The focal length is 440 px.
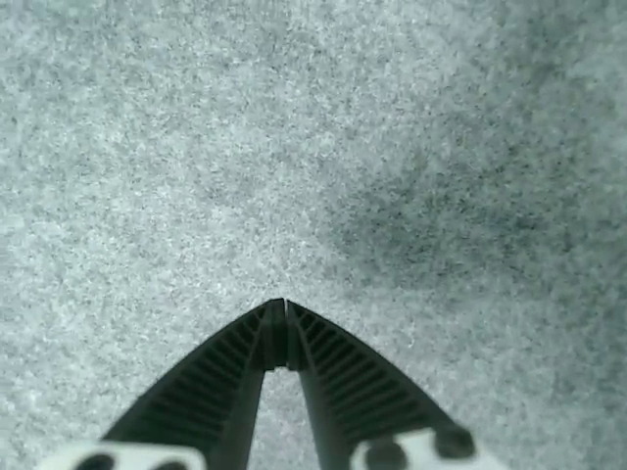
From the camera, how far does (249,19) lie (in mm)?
155

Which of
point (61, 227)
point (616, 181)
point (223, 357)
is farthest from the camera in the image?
point (61, 227)

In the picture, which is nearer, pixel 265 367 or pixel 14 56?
pixel 265 367

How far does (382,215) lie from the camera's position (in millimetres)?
162

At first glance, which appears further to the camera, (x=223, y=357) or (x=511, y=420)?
(x=511, y=420)

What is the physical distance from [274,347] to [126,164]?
9.6 centimetres

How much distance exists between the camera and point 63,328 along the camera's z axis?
7.19 inches

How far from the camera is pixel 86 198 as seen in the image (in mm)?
172

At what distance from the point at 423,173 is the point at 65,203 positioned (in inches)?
5.40

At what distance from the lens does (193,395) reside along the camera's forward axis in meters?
0.091

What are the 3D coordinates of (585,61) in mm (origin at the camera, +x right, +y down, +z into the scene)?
(91, -58, 147)

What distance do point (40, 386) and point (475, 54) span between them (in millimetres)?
214

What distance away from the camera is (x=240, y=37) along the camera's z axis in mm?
156

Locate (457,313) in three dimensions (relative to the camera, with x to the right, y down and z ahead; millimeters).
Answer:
(54, 29, 166)

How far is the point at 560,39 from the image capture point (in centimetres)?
14.6

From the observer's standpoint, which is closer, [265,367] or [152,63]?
[265,367]

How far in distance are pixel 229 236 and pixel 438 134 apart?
85 mm

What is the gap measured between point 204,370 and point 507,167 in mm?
121

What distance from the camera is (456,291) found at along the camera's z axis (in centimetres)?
16.5

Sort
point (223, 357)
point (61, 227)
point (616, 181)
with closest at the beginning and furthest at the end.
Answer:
1. point (223, 357)
2. point (616, 181)
3. point (61, 227)

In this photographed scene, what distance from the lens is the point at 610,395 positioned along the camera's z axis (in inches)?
6.58

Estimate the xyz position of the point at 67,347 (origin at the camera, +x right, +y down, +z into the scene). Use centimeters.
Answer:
(-10.1, 4.6, 18.4)
